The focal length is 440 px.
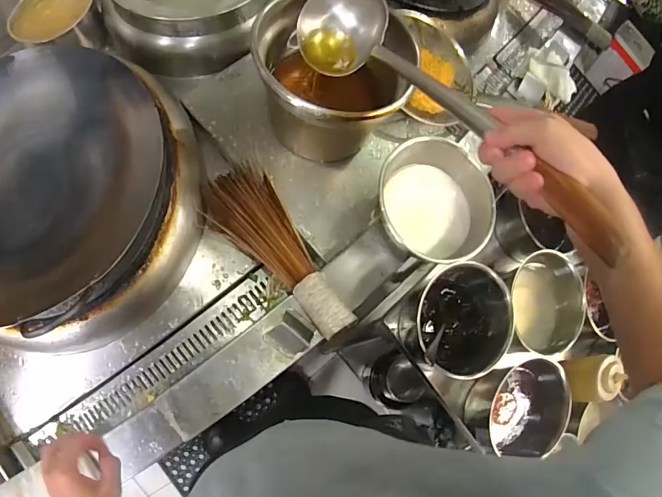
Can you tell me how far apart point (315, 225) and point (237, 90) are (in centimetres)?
28.2

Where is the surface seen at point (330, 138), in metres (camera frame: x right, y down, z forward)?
(0.002, -0.166, 0.663)

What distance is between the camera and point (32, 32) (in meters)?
0.629

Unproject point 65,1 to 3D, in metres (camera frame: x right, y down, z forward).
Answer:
(-0.496, -0.496, 0.650)

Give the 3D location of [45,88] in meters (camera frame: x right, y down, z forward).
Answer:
(-0.419, -0.243, 0.527)

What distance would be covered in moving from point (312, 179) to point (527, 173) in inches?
17.02

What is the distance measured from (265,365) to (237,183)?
0.889 ft

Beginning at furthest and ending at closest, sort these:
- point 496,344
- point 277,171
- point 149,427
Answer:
point 277,171 > point 496,344 > point 149,427

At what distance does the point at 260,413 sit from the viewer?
1.274 metres

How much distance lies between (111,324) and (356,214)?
41.7 cm

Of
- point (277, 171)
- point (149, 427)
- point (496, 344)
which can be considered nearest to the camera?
point (149, 427)

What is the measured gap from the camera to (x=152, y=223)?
56.4 cm

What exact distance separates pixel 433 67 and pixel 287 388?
963 millimetres

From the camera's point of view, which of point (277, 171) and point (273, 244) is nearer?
point (273, 244)

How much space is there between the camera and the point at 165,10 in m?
0.635

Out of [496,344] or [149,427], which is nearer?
[149,427]

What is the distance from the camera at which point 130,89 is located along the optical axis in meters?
0.537

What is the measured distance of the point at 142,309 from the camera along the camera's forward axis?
24.50 inches

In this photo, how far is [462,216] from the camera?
0.684m

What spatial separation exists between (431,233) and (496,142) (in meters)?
0.453

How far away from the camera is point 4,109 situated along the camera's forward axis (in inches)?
20.01

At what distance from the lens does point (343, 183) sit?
0.717 metres
